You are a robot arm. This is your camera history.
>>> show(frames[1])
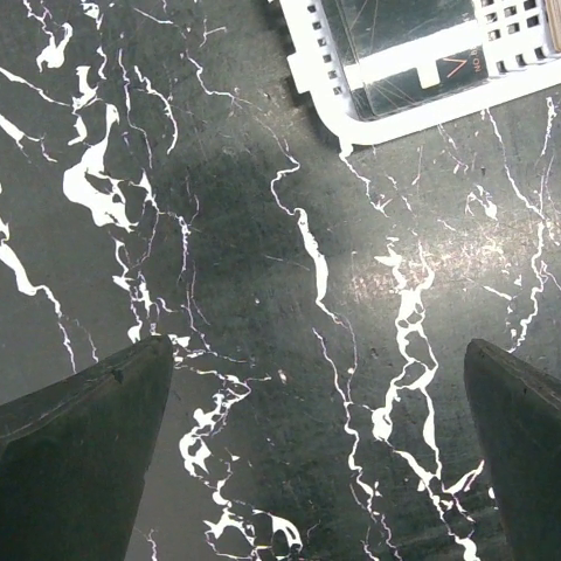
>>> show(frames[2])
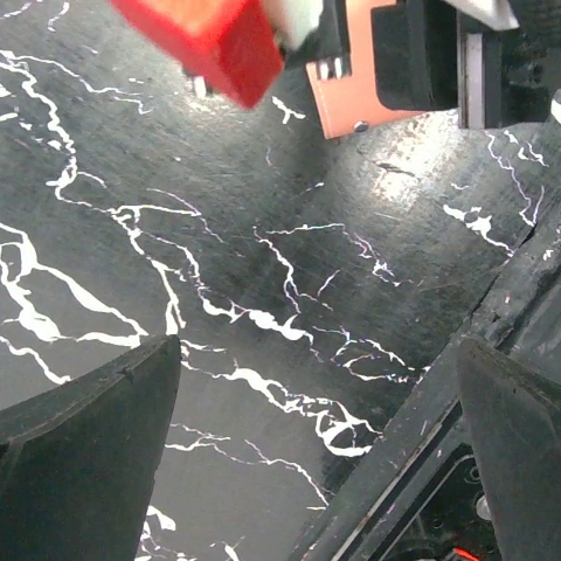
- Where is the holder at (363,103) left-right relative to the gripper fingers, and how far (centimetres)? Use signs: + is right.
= +2.0
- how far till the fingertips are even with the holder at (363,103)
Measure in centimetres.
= 11.9
